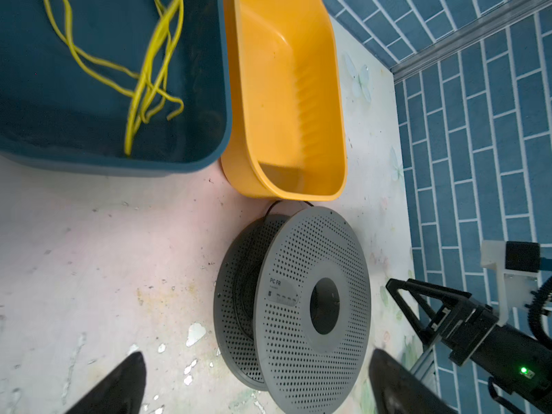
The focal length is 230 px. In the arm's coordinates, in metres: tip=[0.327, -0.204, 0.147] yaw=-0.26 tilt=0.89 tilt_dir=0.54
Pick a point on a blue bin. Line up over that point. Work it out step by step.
Blue bin: pixel (17, 97)
Going straight down, the gripper lands at: (146, 307)
Error right in the picture ≈ -0.090 m
Error up in the picture ≈ 0.139 m
Picture right, in the arm's axes = (cos(yaw), sin(yaw)) = (cos(-0.26), sin(-0.26)) = (0.966, -0.257)
Picture up, in the arm's axes = (-sin(yaw), cos(yaw)) = (0.257, 0.966)
Move = error right × picture right + error up × picture up = -0.090 × (0.966, -0.257) + 0.139 × (0.257, 0.966) = (-0.051, 0.157) m
Goal = tip + move = (0.327, -0.204) + (-0.051, 0.157) = (0.276, -0.047) m
Distance to move = √((-0.051)² + 0.157²) = 0.165 m
Already lined up (within 0.02 m)? 0.165 ≥ 0.02, so no
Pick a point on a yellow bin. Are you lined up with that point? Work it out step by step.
Yellow bin: pixel (283, 158)
Going straight down, the gripper lands at: (146, 307)
Error right in the picture ≈ 0.164 m
Error up in the picture ≈ 0.164 m
Picture right, in the arm's axes = (cos(yaw), sin(yaw)) = (cos(-0.26), sin(-0.26)) = (0.966, -0.257)
Picture up, in the arm's axes = (-sin(yaw), cos(yaw)) = (0.257, 0.966)
Move = error right × picture right + error up × picture up = 0.164 × (0.966, -0.257) + 0.164 × (0.257, 0.966) = (0.201, 0.116) m
Goal = tip + move = (0.327, -0.204) + (0.201, 0.116) = (0.528, -0.088) m
Distance to move = √(0.201² + 0.116²) = 0.232 m
Lined up (within 0.02 m)? 0.232 ≥ 0.02, so no
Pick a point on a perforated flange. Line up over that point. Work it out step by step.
Perforated flange: pixel (235, 286)
Going straight down, the gripper lands at: (146, 307)
Error right in the picture ≈ 0.087 m
Error up in the picture ≈ 0.010 m
Picture right, in the arm's axes = (cos(yaw), sin(yaw)) = (cos(-0.26), sin(-0.26)) = (0.966, -0.257)
Picture up, in the arm's axes = (-sin(yaw), cos(yaw)) = (0.257, 0.966)
Move = error right × picture right + error up × picture up = 0.087 × (0.966, -0.257) + 0.010 × (0.257, 0.966) = (0.087, -0.013) m
Goal = tip + move = (0.327, -0.204) + (0.087, -0.013) = (0.414, -0.217) m
Distance to move = √(0.087² + (-0.013)²) = 0.088 m
Already lined up (within 0.02 m)? 0.088 ≥ 0.02, so no
